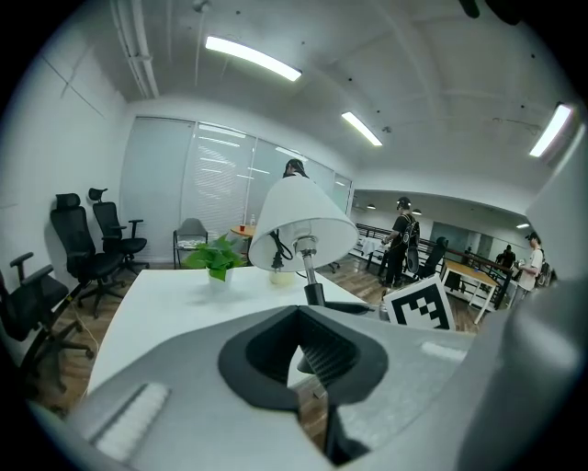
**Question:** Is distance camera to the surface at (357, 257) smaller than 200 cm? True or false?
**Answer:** False.

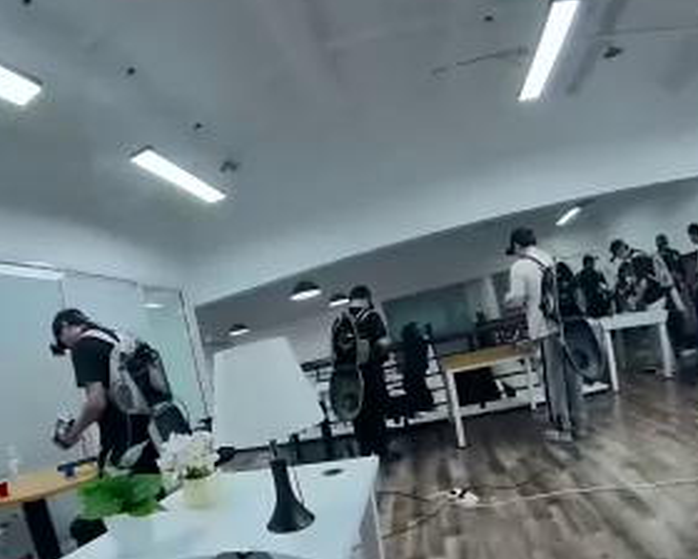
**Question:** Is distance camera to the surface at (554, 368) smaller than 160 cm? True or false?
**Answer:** False.

